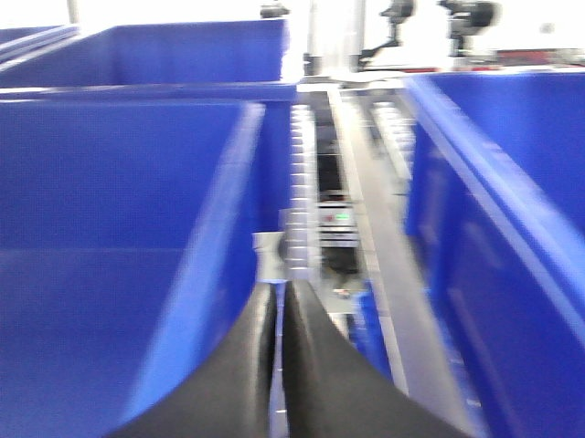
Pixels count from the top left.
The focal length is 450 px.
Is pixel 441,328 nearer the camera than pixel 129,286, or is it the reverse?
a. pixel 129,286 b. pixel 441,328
b
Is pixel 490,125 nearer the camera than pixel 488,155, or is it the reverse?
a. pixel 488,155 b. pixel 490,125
a
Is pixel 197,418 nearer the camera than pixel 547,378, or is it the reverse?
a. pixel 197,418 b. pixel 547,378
a
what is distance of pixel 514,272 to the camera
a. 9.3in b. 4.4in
a
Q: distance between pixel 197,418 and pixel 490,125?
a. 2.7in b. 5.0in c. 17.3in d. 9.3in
c
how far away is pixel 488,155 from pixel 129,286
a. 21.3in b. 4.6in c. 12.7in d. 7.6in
c
